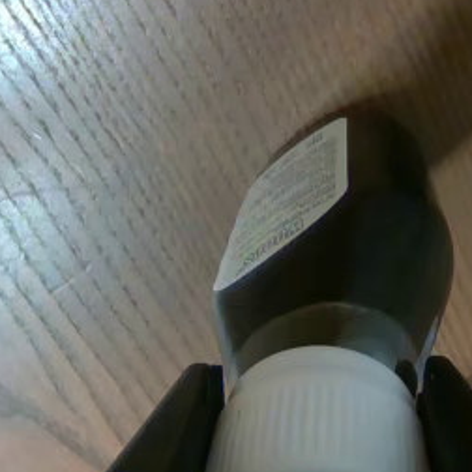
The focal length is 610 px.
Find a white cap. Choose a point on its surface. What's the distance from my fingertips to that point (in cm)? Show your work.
Where the fingertips would meet: pixel (294, 394), depth: about 9.5 cm
White cap: pixel (319, 448), depth: about 6.6 cm
Ahead = object depth - fingertip depth = 6.6 - 9.5 = -2.9 cm
Right of the fingertips: about 0.3 cm
Down from the fingertips: about -0.4 cm
Distance = sqrt(ahead^2 + right^2 + down^2) = sqrt((-2.9)^2 + 0.3^2 + (-0.4)^2) = 2.9 cm
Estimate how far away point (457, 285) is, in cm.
19.0
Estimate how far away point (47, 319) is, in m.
0.192
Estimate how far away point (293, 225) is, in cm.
11.3
